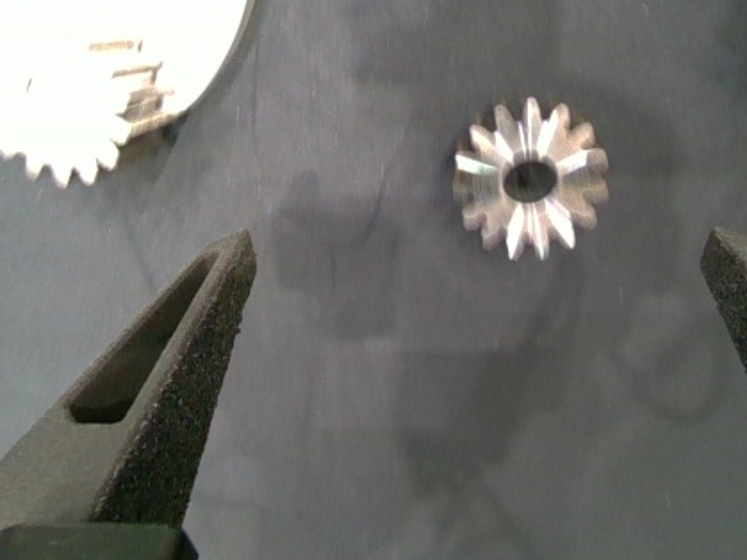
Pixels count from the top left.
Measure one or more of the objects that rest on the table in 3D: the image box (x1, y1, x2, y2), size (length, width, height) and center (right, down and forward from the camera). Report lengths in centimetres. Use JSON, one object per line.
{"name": "silver bevel gear", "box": [0, 41, 175, 187], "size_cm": [4.1, 2.9, 3.5], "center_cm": [-7.8, -4.7, 17.3]}

